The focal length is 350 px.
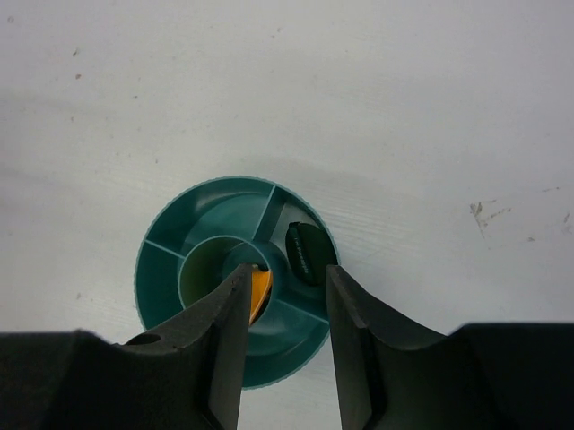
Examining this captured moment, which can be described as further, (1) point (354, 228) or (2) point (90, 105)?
(2) point (90, 105)

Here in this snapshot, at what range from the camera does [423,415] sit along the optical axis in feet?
0.16

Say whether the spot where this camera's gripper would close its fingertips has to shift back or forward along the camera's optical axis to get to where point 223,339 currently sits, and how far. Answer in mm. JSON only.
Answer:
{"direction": "back", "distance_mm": 62}

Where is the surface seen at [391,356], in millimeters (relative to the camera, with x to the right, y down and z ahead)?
(16, 22, 55)

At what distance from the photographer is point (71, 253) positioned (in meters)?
0.36

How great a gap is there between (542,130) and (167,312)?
37.0 centimetres

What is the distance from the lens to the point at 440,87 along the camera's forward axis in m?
0.34

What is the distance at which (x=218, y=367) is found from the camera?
81mm

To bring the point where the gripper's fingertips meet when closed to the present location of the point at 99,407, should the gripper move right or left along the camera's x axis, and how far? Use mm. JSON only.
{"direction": "left", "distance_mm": 19}

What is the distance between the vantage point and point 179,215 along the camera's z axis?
281 millimetres

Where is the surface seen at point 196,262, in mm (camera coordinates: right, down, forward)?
(-64, 31, 239)

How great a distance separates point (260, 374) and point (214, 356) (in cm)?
19.5

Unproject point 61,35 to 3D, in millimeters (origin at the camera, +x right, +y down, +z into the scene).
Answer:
(-250, -198, 379)

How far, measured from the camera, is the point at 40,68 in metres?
0.38

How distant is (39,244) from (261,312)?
0.29 metres

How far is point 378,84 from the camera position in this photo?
13.50 inches

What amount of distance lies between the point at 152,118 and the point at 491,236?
35.0cm

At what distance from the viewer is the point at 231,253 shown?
30.0 cm

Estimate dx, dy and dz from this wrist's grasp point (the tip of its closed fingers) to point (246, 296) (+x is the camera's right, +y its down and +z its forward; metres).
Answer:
(-0.014, 0.005, -0.021)

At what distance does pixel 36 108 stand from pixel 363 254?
377 mm

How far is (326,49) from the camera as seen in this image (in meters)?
0.35

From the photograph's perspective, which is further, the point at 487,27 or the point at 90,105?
the point at 90,105

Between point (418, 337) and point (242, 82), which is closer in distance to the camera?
point (418, 337)

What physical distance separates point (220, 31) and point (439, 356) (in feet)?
1.29

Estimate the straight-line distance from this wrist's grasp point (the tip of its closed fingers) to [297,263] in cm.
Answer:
11.1

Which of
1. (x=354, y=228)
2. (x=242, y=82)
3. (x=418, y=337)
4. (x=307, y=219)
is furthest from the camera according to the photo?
(x=242, y=82)

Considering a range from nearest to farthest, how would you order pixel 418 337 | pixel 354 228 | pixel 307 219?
pixel 418 337 < pixel 307 219 < pixel 354 228
